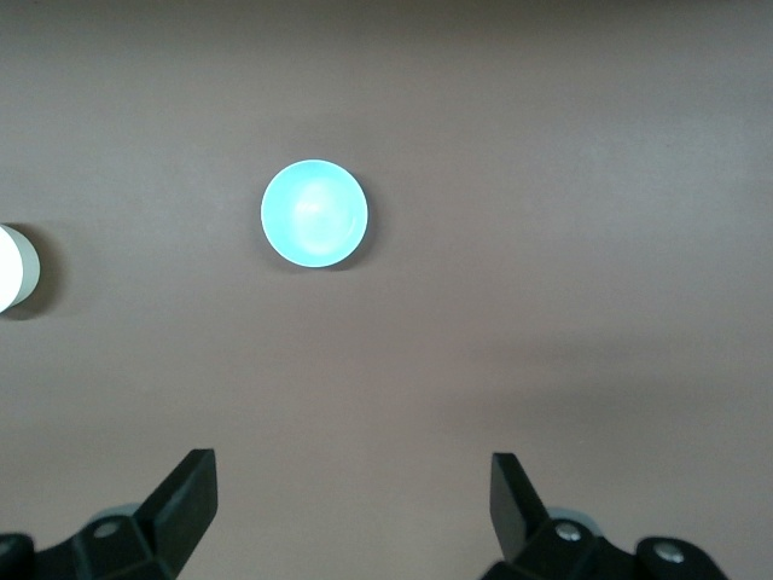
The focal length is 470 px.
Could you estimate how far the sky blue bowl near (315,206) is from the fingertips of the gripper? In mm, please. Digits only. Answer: 439
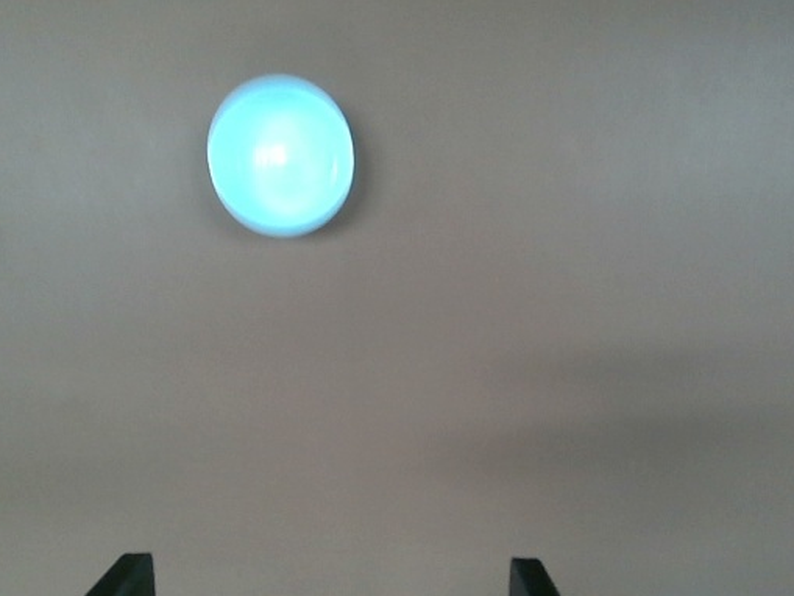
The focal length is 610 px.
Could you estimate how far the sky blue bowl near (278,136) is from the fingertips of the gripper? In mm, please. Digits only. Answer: 438
